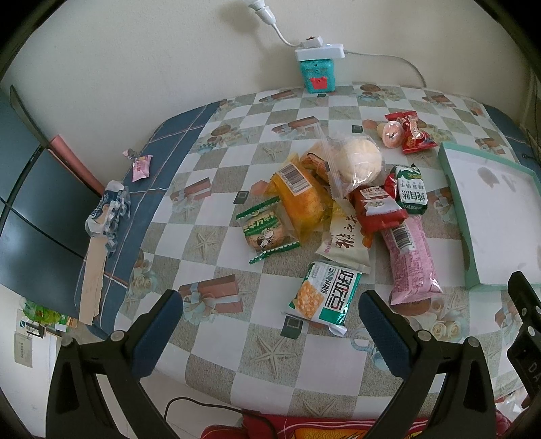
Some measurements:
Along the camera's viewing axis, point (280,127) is 38.3 cm out.
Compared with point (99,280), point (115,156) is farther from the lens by 53.7 cm.
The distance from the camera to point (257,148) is 36.7 cm.
